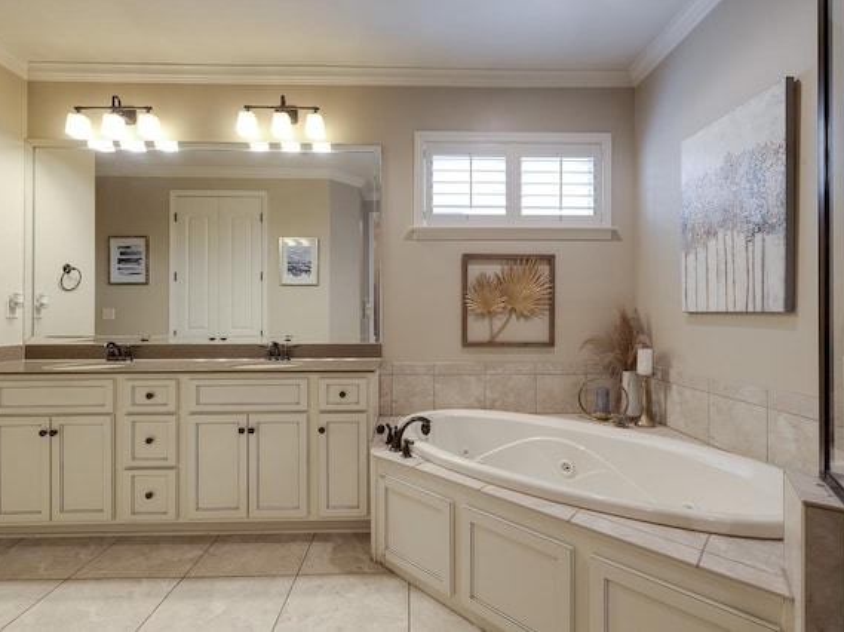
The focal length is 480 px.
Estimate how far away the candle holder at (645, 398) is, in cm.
257.4
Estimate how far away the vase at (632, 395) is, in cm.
268.8
